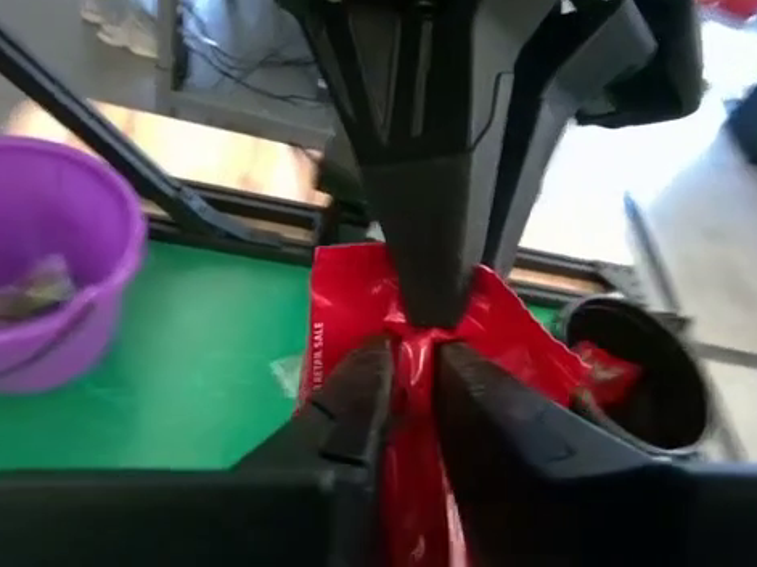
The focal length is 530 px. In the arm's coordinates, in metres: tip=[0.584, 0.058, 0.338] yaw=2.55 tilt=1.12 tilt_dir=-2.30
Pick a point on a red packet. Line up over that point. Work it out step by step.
Red packet: at (355, 307)
Spot straight below the gripper: (424, 364)
Error right in the picture ≈ -0.015 m
Error up in the picture ≈ 0.010 m
Picture right, in the arm's axes = (cos(yaw), sin(yaw)) = (cos(2.55), sin(2.55)) = (-0.830, 0.558)
Picture up, in the arm's axes = (-sin(yaw), cos(yaw)) = (-0.558, -0.830)
Move = error right × picture right + error up × picture up = -0.015 × (-0.830, 0.558) + 0.010 × (-0.558, -0.830) = (0.007, -0.017) m
Target = tip + move = (0.584, 0.058) + (0.007, -0.017) = (0.591, 0.041) m
Distance to move = √(0.007² + (-0.017)²) = 0.018 m
Lined up to begin with (within 0.02 m)? 0.018 < 0.02, so yes
